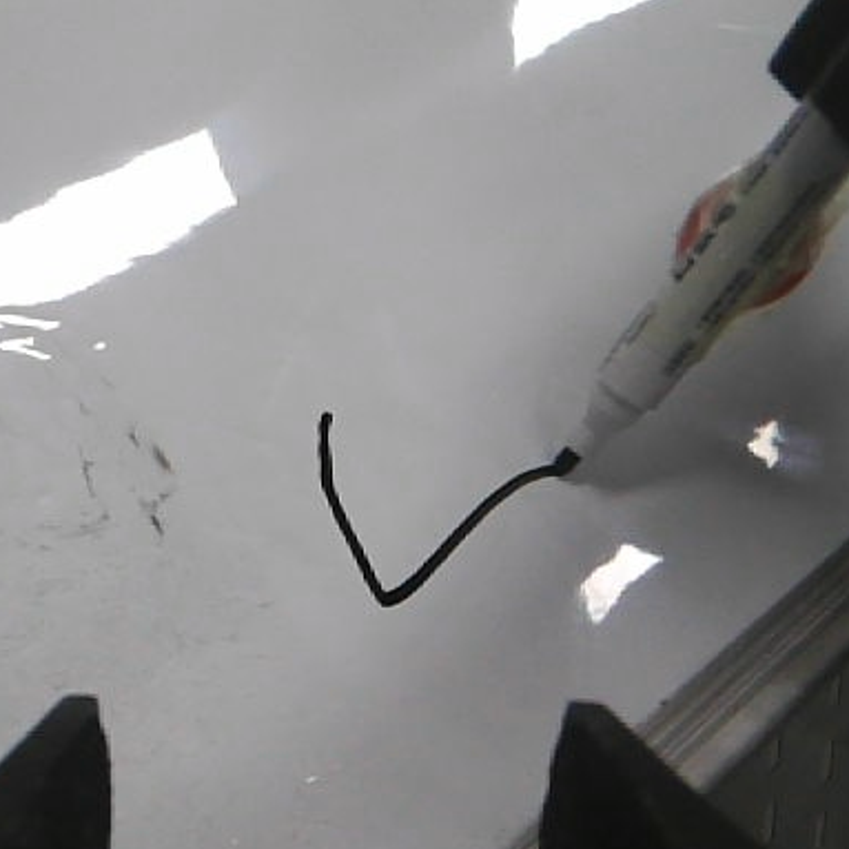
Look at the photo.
planar fingertip move to the white marker (mm; count left and up as positive): -86, 36
gripper advance to level with the white marker (mm): 121
